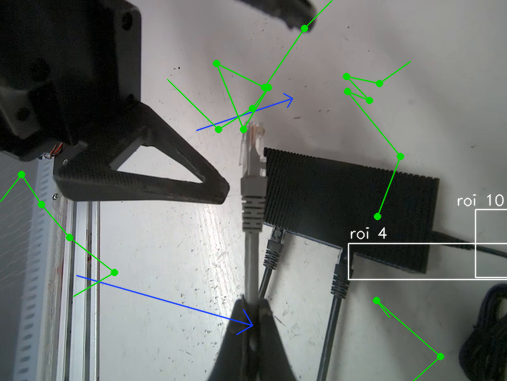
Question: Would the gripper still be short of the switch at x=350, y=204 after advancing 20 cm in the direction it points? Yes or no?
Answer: No

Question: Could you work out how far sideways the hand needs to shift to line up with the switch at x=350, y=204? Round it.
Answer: The left-right offset of the switch at x=350, y=204 with respect to the end effector is 8 cm to the right.

